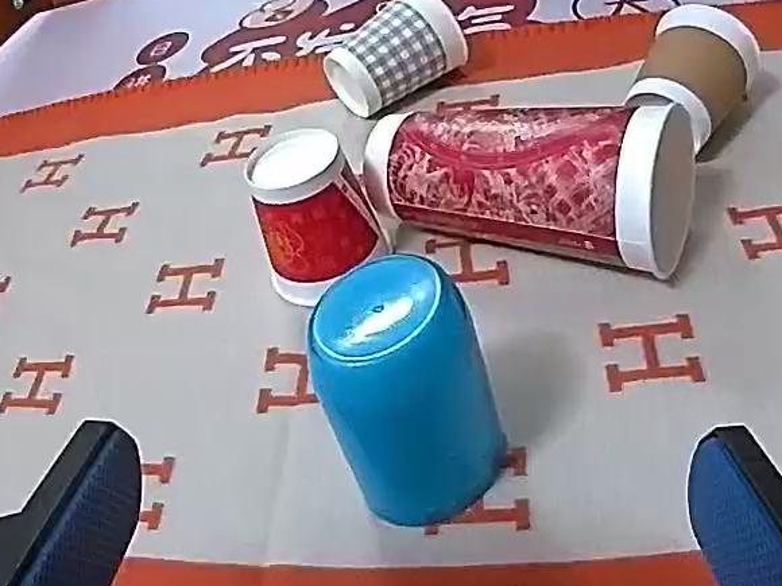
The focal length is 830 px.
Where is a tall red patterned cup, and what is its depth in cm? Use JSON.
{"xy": [597, 185], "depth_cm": 38.5}
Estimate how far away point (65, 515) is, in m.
0.087
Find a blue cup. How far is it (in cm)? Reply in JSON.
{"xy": [395, 356], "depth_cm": 28.8}
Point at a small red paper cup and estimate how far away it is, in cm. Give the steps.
Pixel: (321, 228)
Edge pixels: (263, 238), (358, 188)
Apparent span = √((358 - 263)² + (238 - 188)²) = 107 px
Physical span ≈ 5.8 cm
Distance = focal length × physical span / apparent span = 830 × 5.8 / 107 = 45.0 cm
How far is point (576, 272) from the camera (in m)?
0.438
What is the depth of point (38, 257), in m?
0.556
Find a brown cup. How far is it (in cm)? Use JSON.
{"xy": [703, 57], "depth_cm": 47.0}
